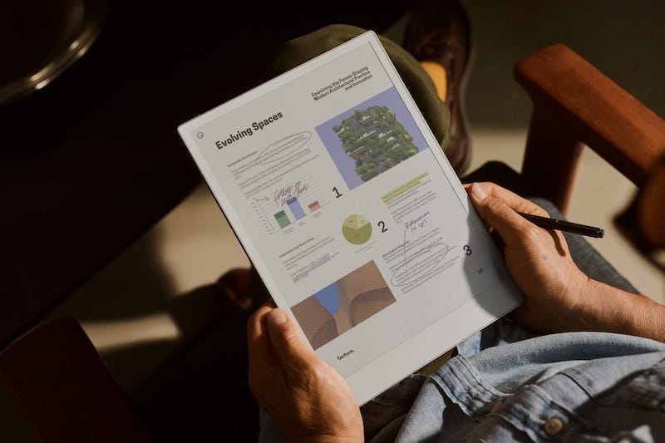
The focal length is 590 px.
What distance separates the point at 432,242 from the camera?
67 cm

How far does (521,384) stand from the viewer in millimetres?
632

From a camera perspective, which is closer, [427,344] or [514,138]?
[427,344]

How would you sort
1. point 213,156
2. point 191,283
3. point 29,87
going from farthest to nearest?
point 191,283 → point 29,87 → point 213,156

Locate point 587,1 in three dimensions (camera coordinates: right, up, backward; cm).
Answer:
(60, 52, -139)

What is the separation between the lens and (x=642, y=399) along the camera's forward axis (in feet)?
1.78

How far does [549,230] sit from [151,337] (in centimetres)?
81

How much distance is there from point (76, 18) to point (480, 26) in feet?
2.99

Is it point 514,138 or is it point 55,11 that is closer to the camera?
point 55,11

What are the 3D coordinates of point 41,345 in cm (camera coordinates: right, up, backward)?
(-32, -13, -64)

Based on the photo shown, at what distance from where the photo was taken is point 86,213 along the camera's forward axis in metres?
0.88

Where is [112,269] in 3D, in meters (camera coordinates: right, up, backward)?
(-0.45, -0.10, -1.22)

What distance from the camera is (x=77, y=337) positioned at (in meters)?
0.65

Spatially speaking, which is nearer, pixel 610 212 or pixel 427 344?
pixel 427 344

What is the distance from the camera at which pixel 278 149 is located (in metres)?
0.64

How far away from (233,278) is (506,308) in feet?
1.99

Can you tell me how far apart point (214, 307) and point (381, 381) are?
617 mm

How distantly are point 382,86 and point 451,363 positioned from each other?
0.32 metres

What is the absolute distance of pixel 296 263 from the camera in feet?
2.10

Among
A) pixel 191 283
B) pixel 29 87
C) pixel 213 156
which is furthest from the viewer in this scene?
pixel 191 283

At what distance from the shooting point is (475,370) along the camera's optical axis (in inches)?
25.3

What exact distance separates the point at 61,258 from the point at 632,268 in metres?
1.08

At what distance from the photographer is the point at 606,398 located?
57 cm
